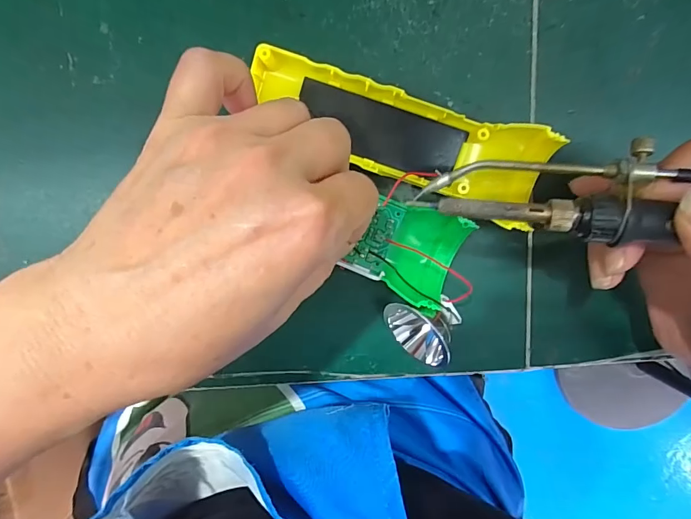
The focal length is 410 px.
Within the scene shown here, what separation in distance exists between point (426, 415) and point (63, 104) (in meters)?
0.298

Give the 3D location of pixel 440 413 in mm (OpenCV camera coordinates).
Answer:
(71, 114, 307)

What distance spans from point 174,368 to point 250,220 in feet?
0.167

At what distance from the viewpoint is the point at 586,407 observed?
3.583ft

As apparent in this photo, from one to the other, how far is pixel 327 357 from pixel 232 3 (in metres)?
0.201

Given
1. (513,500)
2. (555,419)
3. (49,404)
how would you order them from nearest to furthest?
1. (49,404)
2. (513,500)
3. (555,419)

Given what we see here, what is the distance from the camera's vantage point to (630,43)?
223mm

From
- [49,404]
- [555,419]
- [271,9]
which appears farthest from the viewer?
[555,419]

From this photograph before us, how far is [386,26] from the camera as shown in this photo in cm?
21.9

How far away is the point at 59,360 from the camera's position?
0.382 ft

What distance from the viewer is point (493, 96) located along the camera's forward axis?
8.91 inches

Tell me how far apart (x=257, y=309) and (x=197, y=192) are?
41 millimetres

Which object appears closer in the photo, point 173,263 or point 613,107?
point 173,263

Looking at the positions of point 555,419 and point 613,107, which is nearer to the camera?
point 613,107

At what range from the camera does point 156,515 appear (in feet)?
0.852

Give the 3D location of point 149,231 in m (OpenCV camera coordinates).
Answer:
(-0.059, -0.009, 0.125)

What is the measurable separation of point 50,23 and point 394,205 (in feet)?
0.660

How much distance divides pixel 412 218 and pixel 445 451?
0.589ft

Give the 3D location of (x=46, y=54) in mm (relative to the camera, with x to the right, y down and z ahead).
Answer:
(-157, -107, 216)

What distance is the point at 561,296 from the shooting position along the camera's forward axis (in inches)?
9.70

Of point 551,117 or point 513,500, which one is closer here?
point 551,117

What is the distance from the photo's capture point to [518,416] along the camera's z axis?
3.799 feet

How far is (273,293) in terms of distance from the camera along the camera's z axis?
0.130m
